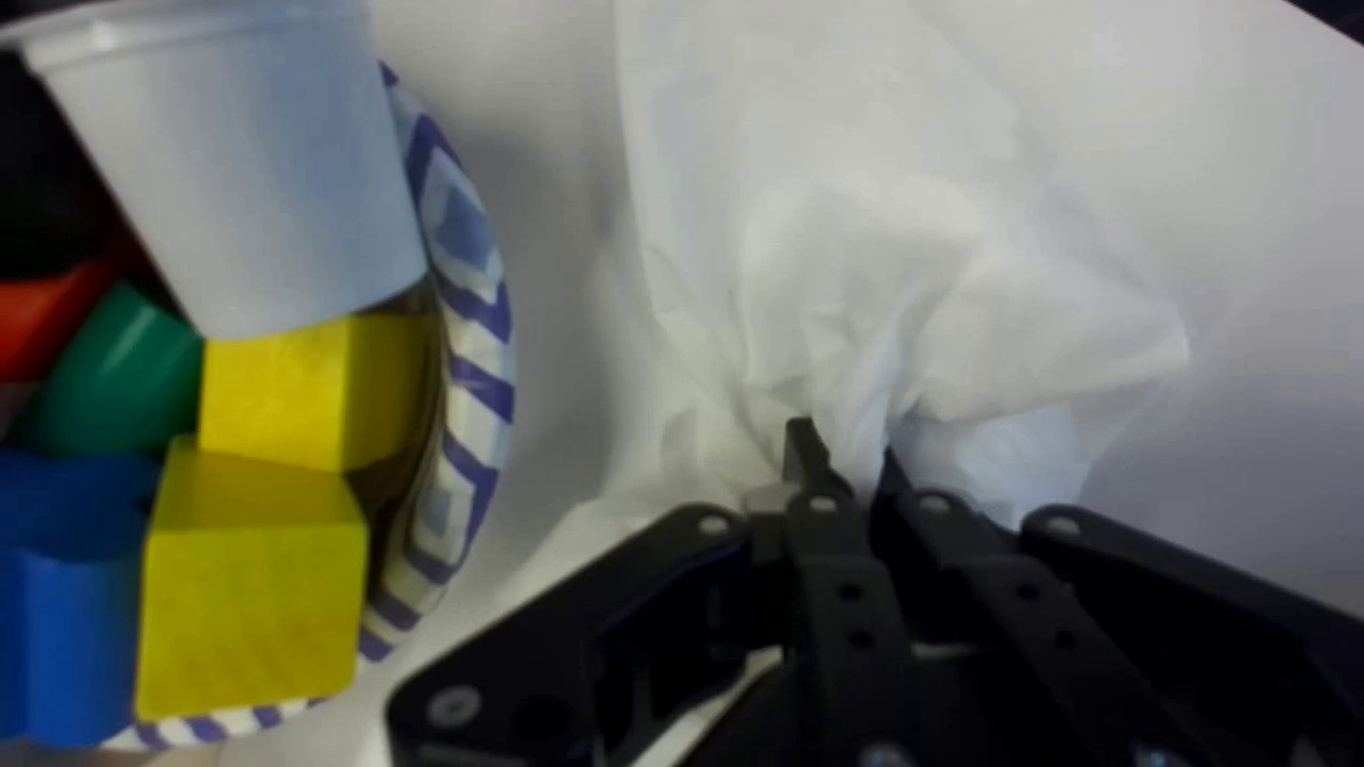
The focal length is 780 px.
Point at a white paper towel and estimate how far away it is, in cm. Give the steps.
Location: (892, 278)
Edges: (642, 258), (1131, 258)
Size in the image = 1131 - 642 = 489 px
Physical size: about 9.4 cm
Depth = focal length * physical size / size in the image = 780 * 9.4 / 489 = 15.0 cm
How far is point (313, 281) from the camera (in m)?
0.11
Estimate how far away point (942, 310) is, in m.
0.15
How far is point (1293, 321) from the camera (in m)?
0.17
